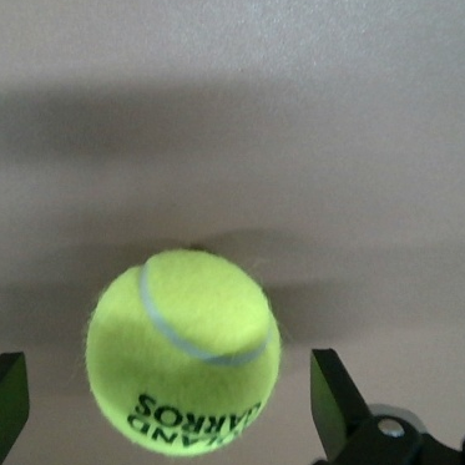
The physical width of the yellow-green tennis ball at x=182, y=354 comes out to 6 centimetres.
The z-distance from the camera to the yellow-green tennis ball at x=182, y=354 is 14 centimetres.
